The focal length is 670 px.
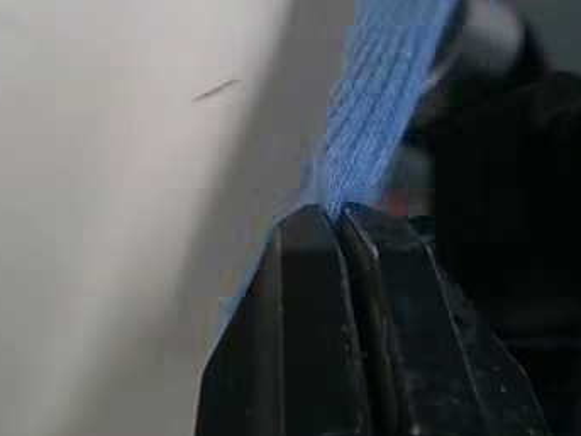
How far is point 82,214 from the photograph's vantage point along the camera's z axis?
142mm

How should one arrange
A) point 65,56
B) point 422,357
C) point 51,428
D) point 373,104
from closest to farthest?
1. point 422,357
2. point 373,104
3. point 51,428
4. point 65,56

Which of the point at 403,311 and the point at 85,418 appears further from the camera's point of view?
the point at 85,418

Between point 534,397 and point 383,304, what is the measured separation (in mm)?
16

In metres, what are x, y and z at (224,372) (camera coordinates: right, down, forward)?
(-0.006, 0.015, 0.066)

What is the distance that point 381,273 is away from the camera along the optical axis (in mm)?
73

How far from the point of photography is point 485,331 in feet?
0.226

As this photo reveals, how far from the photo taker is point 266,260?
0.247 feet

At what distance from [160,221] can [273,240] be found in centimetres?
7.5

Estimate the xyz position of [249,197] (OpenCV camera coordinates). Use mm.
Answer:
(-10, -5, 159)

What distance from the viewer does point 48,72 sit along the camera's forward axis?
0.151 meters

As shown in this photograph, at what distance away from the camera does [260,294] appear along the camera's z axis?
0.071 meters

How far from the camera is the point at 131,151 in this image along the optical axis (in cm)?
15.2

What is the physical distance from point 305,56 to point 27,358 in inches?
4.08

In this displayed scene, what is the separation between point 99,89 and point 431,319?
0.112 metres

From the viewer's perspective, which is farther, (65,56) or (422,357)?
(65,56)

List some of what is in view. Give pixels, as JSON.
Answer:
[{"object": "blue sock", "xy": [409, 9]}]

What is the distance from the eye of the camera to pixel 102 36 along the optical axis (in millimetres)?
160
